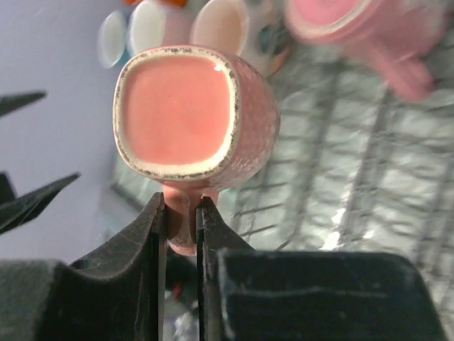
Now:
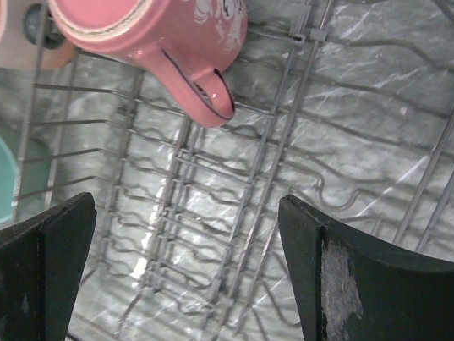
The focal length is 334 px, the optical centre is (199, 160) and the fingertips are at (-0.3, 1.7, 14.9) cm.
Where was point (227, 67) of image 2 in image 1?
[427, 52]
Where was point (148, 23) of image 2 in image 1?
[365, 16]
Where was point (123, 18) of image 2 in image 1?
[344, 15]
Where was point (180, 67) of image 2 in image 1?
[385, 53]
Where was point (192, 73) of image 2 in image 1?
[395, 57]
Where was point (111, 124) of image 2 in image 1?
[310, 117]
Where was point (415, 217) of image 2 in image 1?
out of view
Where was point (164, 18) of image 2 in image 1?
[379, 10]
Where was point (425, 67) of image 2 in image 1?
out of view
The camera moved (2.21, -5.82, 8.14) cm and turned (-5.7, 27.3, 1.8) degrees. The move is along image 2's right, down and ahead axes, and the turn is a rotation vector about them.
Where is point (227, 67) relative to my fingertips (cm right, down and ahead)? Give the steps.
Same point in image 1: (427, 52)
Lens distortion: small
Corrected for the turn = (427, 52) rotated by (5.7, -27.3, -1.8) degrees = (241, 32)
Shift in y = 32 - 67 = -35 px
Pixels from centre = 32 - 160 = -128 px
Depth = (focal length * move down - pixels from centre * move ahead) / shift = (334 * (-5.82) - (-128) * 8.14) / (-35) = (-1943.88 - (-1041.92)) / (-35) = -901.96 / (-35) = 25.8 cm
Right of the camera = (x - centre x) * depth / focal length = (227 - 199) * 25.8 / 334 = 2.2 cm
Down from the camera = (y - centre y) * depth / focal length = (67 - 160) * 25.8 / 334 = -7.2 cm
Offset = (right, down, depth) - fingertips = (2.2, -7.2, 25.8) - (-0.3, 1.7, 14.9) = (2.5, -8.9, 10.9) cm
Between the fingers? no
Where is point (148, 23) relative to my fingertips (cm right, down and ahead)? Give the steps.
Same point in image 1: (365, 16)
Lens distortion: too large to triangulate
Depth: about 16.0 cm
Right of the camera = (x - centre x) * depth / focal length = (148 - 199) * 16.0 / 334 = -2.4 cm
Down from the camera = (y - centre y) * depth / focal length = (23 - 160) * 16.0 / 334 = -6.6 cm
Offset = (right, down, depth) - fingertips = (-2.4, -6.6, 16.0) - (-0.3, 1.7, 14.9) = (-2.1, -8.3, 1.1) cm
Between the fingers? no
